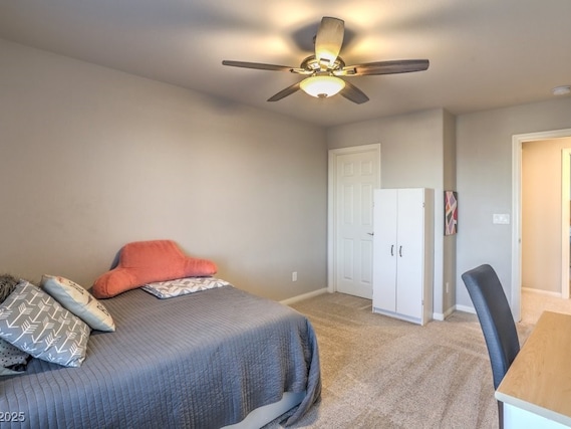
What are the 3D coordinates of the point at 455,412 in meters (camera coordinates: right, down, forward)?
(1.06, 1.24, 2.00)

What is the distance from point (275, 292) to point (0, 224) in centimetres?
270

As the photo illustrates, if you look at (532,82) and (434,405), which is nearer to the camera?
(434,405)

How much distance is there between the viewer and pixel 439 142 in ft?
11.9

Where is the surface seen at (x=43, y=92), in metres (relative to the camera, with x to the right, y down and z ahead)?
(-1.77, -0.89, 2.37)

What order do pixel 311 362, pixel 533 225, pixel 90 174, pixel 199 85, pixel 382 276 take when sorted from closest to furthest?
1. pixel 311 362
2. pixel 90 174
3. pixel 199 85
4. pixel 382 276
5. pixel 533 225

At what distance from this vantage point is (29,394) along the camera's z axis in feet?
3.86

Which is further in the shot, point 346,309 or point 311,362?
point 346,309

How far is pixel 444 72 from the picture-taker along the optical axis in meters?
2.65

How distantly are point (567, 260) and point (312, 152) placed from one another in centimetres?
374

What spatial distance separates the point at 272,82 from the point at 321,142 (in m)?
1.83

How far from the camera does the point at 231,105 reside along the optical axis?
348cm

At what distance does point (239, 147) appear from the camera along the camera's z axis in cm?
358

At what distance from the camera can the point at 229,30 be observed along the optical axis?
2.06 meters

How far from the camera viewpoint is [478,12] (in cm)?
182

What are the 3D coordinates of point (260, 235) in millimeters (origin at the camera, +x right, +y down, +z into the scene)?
(-295, 250, 3797)

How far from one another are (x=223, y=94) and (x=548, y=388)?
10.7ft

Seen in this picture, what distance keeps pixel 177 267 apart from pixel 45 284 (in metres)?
1.16

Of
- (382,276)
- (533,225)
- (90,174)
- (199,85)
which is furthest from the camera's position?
(533,225)

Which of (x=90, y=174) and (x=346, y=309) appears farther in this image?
(x=346, y=309)

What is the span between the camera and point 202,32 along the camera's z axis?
6.84 feet

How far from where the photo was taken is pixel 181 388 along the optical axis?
1.46 meters

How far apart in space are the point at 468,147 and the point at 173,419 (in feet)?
13.1
